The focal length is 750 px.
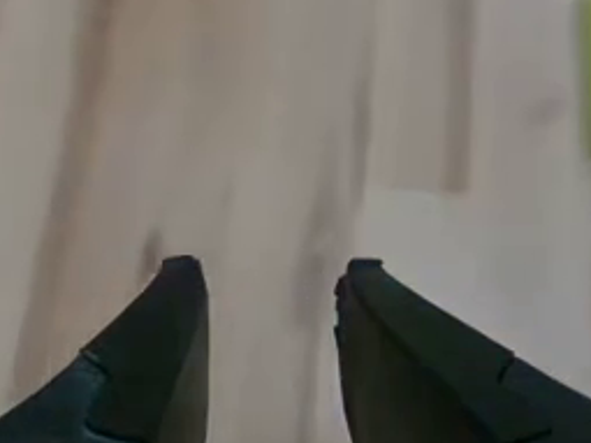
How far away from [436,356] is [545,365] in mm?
246

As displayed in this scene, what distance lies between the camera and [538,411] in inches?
2.68

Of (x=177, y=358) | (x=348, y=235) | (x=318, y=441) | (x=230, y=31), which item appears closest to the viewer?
(x=177, y=358)

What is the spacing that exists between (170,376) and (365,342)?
31mm

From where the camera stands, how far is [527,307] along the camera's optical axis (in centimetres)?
31.3

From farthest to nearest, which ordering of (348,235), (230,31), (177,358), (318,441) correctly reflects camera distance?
1. (230,31)
2. (348,235)
3. (318,441)
4. (177,358)

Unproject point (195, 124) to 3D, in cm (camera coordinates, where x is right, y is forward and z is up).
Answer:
(-4.5, 32.8, 4.3)

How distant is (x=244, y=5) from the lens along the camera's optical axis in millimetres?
343

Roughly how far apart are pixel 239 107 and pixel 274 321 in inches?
3.71

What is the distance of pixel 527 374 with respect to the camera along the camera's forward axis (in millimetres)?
76

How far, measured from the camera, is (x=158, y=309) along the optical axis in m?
0.086

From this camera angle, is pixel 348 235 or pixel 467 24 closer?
pixel 348 235

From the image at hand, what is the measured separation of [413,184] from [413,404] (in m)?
0.250

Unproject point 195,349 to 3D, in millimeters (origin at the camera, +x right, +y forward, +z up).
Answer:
(-11, 82, -14)

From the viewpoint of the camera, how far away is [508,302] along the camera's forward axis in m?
0.313

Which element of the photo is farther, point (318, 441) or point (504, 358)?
point (318, 441)

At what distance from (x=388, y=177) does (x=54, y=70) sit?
15.8cm

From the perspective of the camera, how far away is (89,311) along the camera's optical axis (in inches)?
12.06

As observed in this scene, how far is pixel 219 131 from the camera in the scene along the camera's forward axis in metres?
0.327

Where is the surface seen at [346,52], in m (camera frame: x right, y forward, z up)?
(0.022, 0.339, 0.076)

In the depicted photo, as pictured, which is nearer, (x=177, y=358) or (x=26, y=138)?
(x=177, y=358)

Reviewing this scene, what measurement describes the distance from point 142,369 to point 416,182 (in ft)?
0.862

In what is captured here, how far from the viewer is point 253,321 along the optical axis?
0.308 metres
